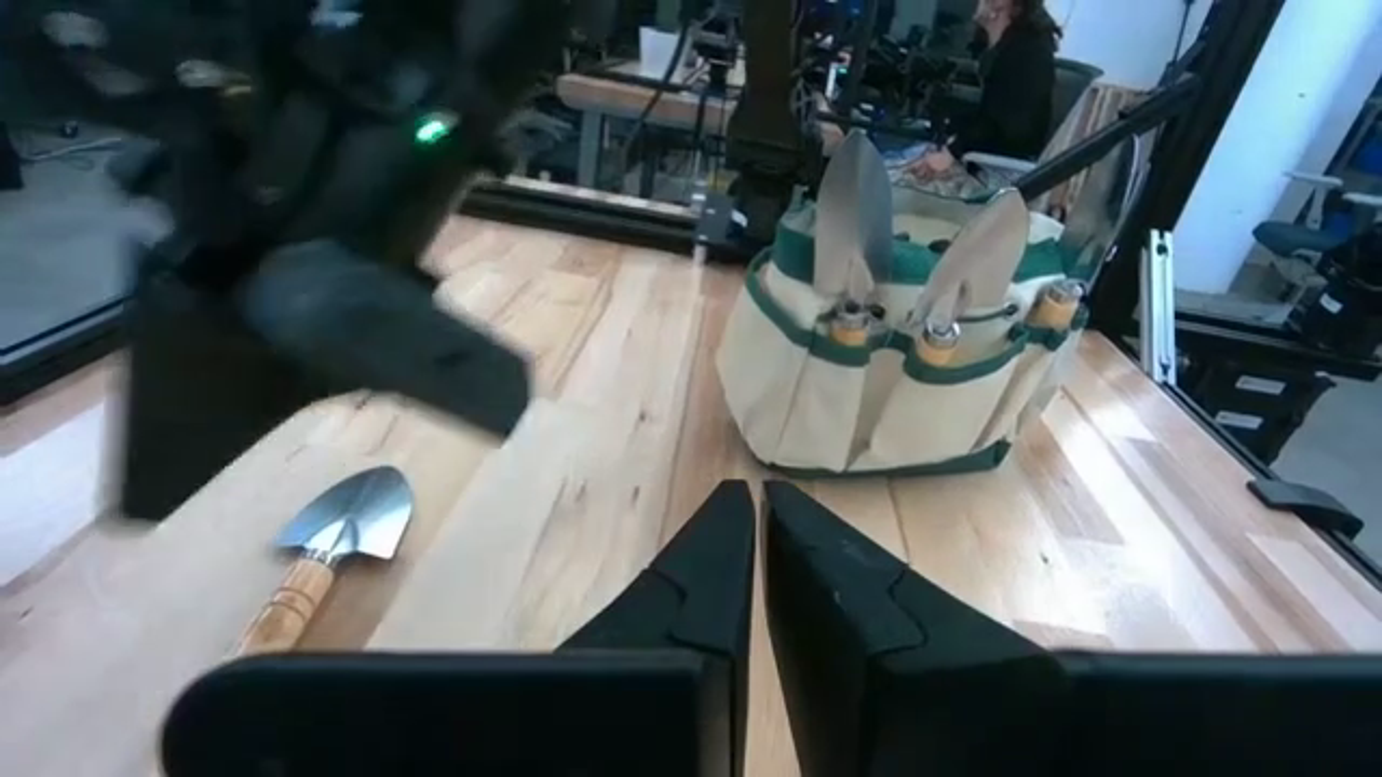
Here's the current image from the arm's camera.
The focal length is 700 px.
For the silver blade at pixel (353, 521), the width is 1.9 inches.
Between the silver blade at pixel (353, 521) and the outer handle at pixel (275, 629), the one that lies farther from the camera is the silver blade.
From the silver blade at pixel (353, 521) to the outer handle at pixel (275, 629) it is 2.6 inches.
